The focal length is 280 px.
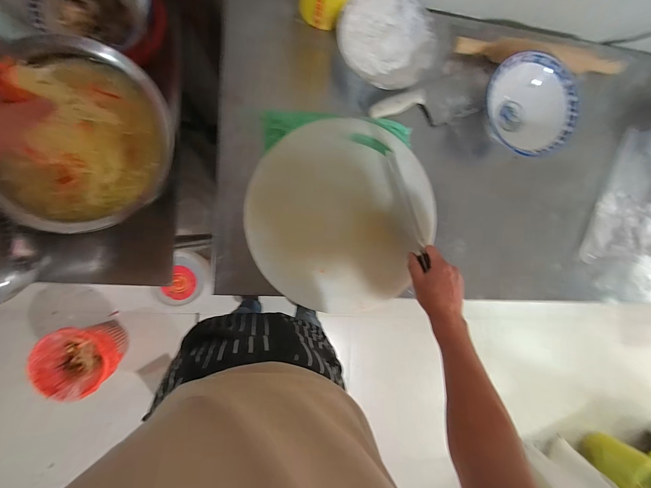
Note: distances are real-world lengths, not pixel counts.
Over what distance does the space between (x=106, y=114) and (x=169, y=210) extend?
0.683 ft

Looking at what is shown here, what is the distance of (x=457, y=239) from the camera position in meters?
0.606

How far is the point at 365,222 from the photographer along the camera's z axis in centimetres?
55.8

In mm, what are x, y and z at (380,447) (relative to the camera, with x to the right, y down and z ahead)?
(117, 428, 582)

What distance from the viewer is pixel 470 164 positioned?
588 mm

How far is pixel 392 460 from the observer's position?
1.863 feet

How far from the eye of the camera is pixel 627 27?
605 millimetres

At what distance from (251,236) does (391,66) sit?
0.426 meters

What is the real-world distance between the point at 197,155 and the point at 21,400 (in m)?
1.369

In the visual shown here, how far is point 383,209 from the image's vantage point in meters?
0.551

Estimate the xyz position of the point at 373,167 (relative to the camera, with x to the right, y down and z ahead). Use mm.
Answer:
(95, -150, 544)

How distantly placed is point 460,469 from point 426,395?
0.215 m

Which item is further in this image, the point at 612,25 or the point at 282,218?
the point at 612,25

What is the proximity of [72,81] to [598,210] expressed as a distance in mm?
1066

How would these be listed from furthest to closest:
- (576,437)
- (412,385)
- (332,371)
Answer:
(576,437), (412,385), (332,371)

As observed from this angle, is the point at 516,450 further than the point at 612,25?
No

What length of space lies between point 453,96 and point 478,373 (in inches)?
20.82

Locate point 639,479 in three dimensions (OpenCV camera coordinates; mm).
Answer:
(1792, 1344, 1577)

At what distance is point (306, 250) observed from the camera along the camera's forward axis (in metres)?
0.553

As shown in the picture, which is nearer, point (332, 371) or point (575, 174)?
point (332, 371)

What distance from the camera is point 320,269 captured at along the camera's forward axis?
55.8 centimetres

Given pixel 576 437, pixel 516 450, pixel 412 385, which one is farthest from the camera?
pixel 576 437

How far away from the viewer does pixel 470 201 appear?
2.011 ft
